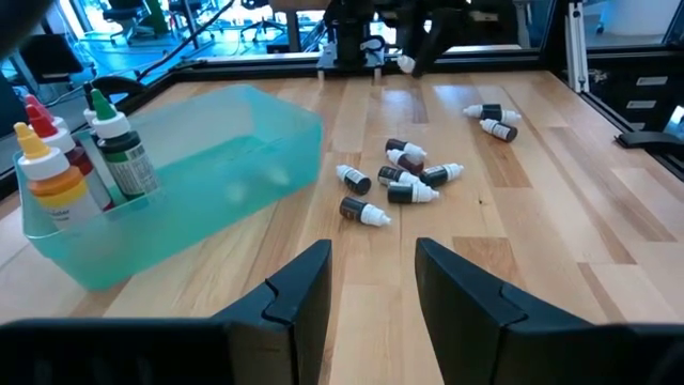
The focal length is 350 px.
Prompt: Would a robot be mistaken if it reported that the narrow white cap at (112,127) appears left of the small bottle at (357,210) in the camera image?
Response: no

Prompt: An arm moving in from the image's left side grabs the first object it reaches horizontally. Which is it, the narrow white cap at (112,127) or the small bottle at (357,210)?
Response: the narrow white cap

